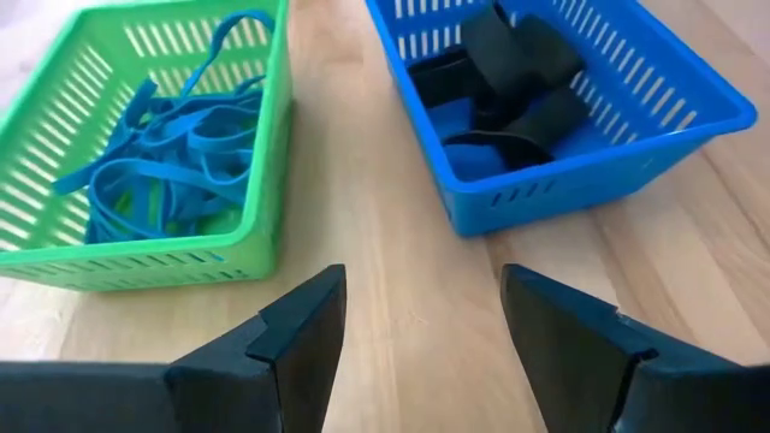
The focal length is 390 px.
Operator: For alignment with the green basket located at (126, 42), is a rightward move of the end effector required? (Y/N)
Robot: N.
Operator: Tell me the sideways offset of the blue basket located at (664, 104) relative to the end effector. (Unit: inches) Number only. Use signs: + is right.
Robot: 4.1
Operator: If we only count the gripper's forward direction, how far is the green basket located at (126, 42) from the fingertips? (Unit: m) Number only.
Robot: 0.133
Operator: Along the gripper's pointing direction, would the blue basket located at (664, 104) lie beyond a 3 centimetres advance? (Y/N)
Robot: Y.
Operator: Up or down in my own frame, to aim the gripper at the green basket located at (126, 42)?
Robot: up
